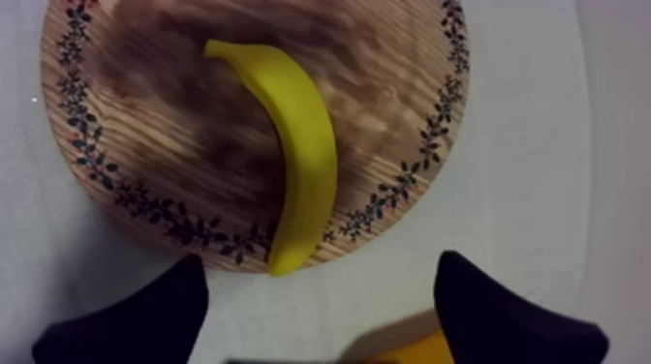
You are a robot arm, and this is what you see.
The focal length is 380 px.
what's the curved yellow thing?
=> It's a banana, possibly a toy one.
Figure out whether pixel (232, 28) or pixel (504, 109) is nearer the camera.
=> Pixel (232, 28)
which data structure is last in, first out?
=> a stack
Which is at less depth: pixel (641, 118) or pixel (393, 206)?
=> Pixel (393, 206)
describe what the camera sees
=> A yellow banana lies on a round wood-grain board with a dark leafy border, on a pale cloth, with two dark gripper fingers and part of an orange object at the bottom.
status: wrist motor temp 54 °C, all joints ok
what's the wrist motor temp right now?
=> The wrist motor is at 54 °C.
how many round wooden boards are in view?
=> There is one round wooden board.
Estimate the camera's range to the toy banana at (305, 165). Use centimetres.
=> About 20.7 centimeters
